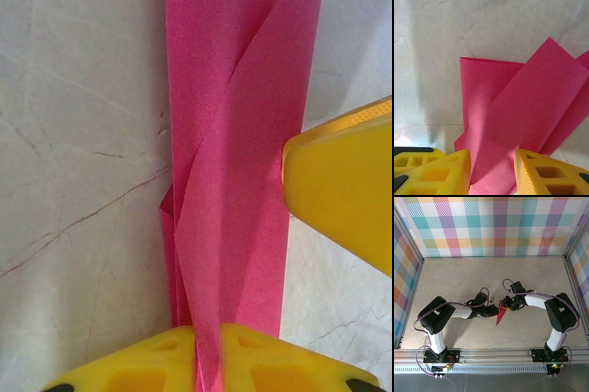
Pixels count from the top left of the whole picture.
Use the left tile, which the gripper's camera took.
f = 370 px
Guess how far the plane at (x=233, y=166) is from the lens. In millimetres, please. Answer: The plane at (x=233, y=166) sits about 99mm away.
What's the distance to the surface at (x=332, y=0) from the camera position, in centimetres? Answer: Estimated at 14.1cm.
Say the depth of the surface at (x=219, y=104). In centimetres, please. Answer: The surface at (x=219, y=104) sits about 9.4cm away.
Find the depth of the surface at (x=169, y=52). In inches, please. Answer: Roughly 3.3in.
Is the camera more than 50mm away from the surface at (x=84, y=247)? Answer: Yes
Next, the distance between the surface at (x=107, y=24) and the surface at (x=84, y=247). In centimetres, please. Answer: approx 4.6cm
